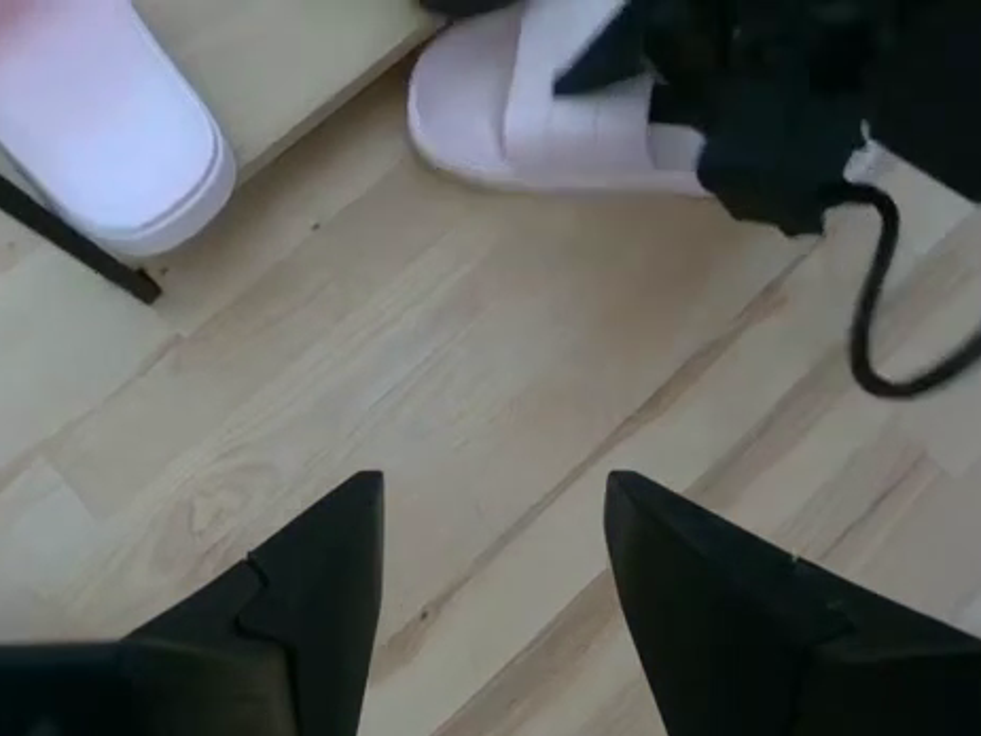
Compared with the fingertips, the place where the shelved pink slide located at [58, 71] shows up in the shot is higher.
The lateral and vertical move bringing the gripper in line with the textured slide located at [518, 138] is 2.8 cm to the right and 5.6 cm up.
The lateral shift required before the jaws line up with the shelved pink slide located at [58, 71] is 19.0 cm to the left.
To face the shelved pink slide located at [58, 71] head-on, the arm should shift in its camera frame up.
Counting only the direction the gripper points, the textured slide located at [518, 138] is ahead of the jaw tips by 27.8 cm.
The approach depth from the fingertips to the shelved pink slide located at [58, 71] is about 25.1 cm.
